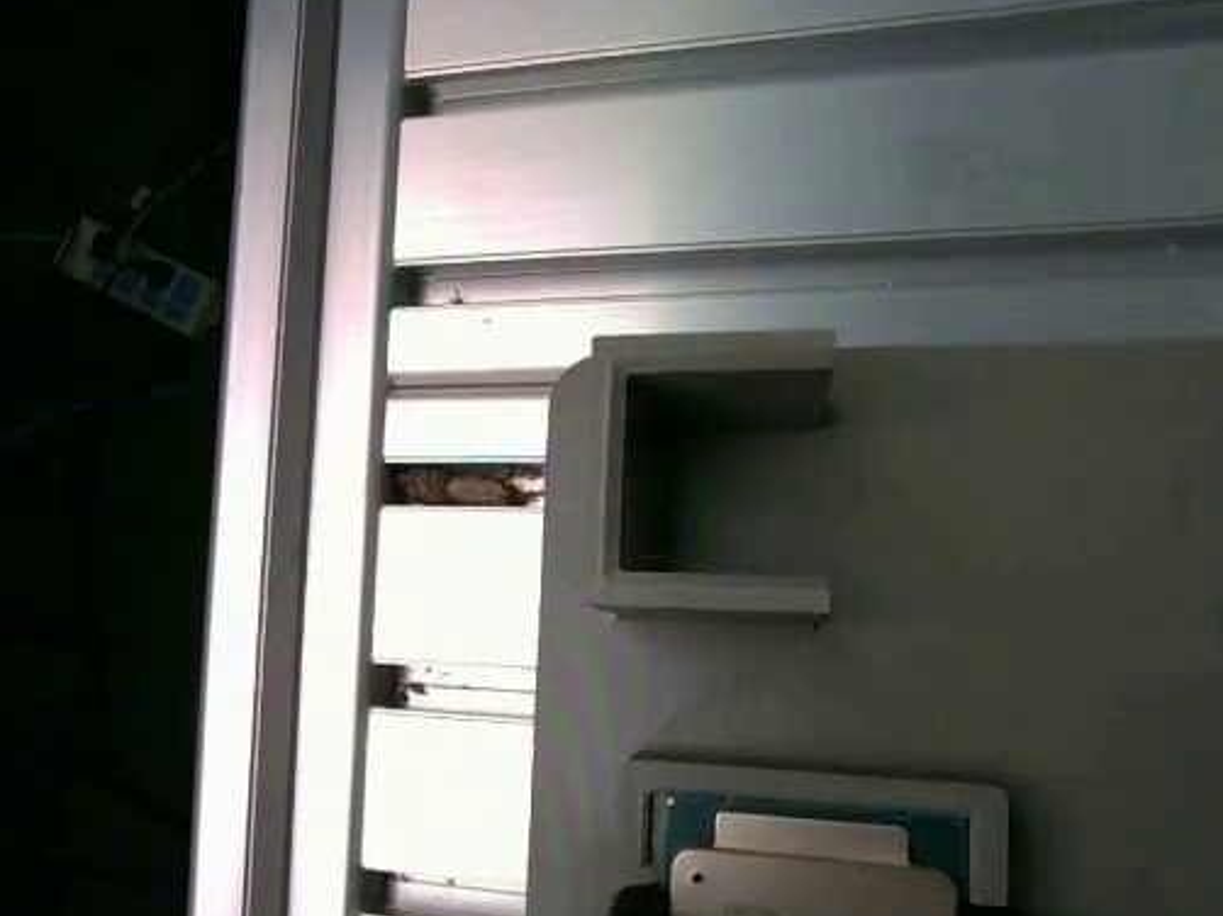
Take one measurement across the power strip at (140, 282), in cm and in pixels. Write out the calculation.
Physical size ≈ 6.8 cm
Opposite edges: (128, 306), (156, 252)
Size in the image = √((156 − 128)² + (306 − 252)²) = 61 px
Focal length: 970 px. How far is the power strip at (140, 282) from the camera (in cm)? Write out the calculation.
Depth = focal length × physical size ÷ size in the image = 970 × 6.8 ÷ 61 = 108.1 cm
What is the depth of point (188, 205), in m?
1.061
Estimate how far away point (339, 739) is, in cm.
18.7
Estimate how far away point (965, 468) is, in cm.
15.4
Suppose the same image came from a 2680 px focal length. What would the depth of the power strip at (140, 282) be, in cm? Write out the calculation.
Depth = focal length × physical size ÷ size in the image = 2680 × 6.8 ÷ 61 = 298.8 cm
